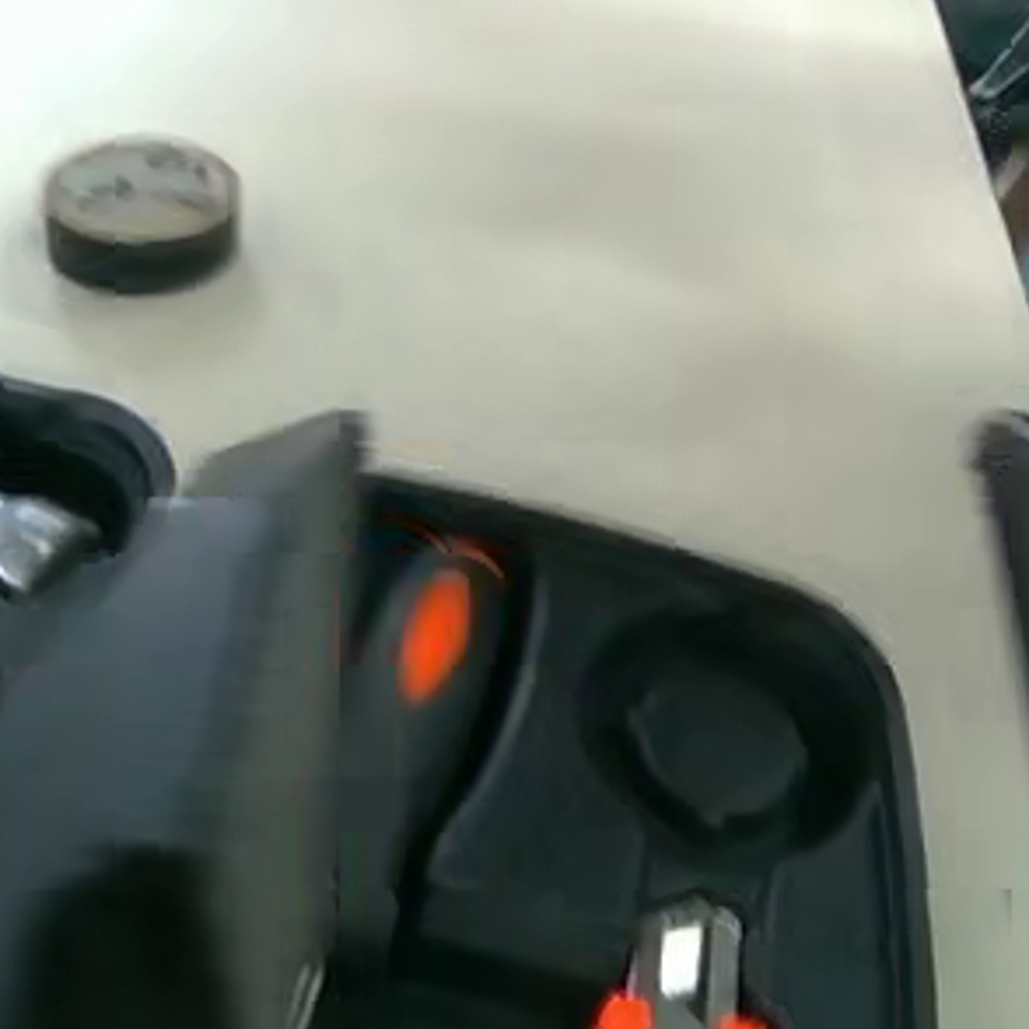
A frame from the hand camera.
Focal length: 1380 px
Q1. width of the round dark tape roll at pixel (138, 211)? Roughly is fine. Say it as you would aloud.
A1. Five centimetres.

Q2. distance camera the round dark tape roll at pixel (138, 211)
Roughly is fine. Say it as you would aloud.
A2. Thirty-four centimetres.

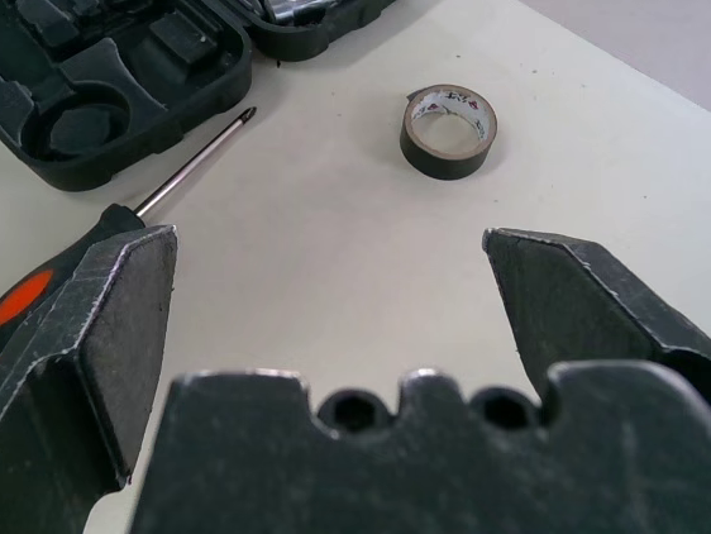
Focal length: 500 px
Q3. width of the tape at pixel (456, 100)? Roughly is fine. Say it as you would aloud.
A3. Five centimetres.

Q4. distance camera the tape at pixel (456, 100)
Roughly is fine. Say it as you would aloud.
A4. Twenty-six centimetres.

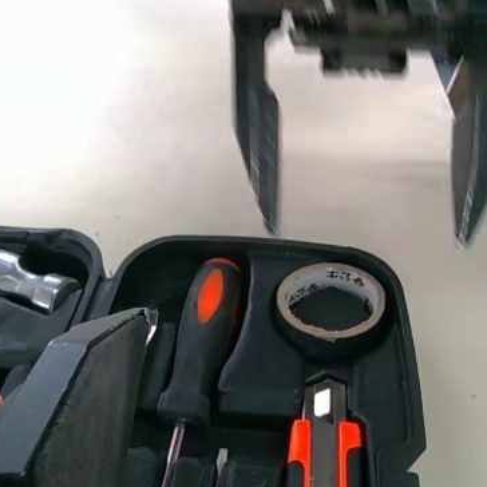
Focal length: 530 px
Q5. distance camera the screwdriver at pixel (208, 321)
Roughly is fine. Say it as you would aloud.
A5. Twenty-three centimetres.

